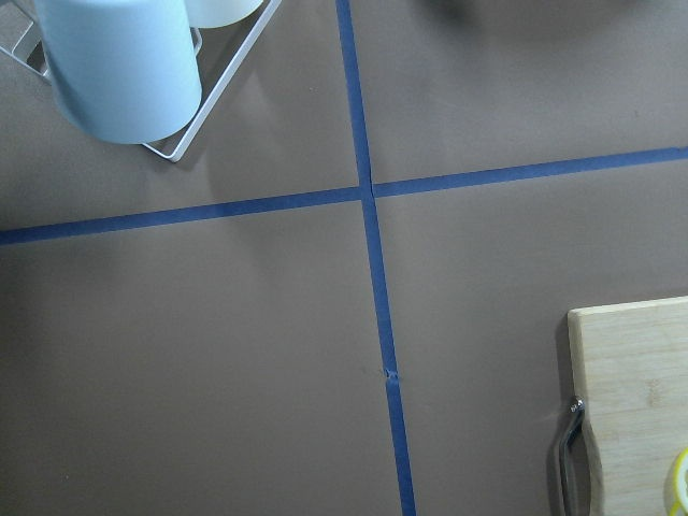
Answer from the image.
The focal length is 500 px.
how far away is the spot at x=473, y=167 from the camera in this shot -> About 36.4 cm.
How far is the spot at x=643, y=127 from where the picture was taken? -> About 36.8 cm.
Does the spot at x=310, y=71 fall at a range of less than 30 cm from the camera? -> No.
